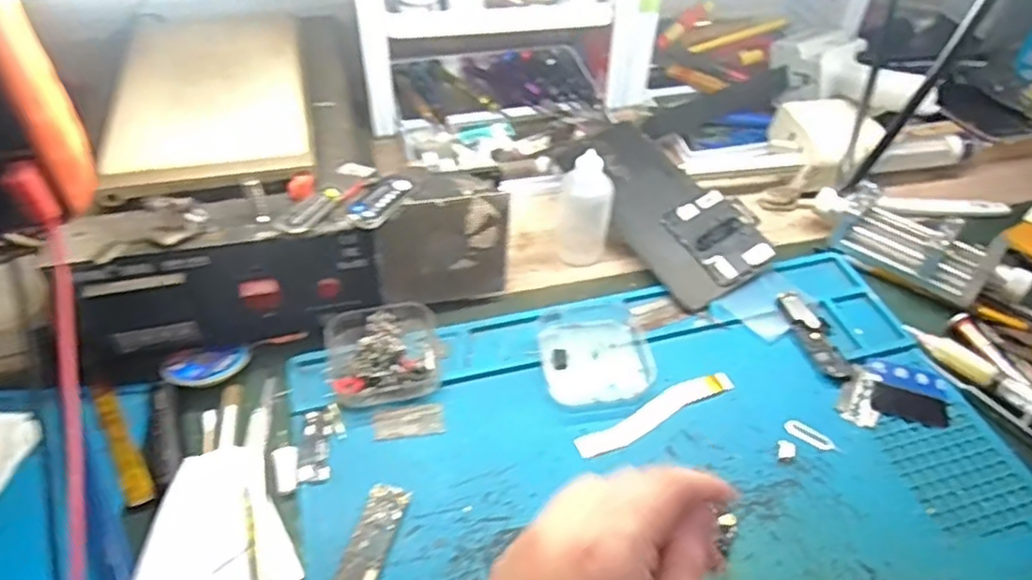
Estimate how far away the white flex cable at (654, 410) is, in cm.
40.1
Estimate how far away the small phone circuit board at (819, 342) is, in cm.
44.0
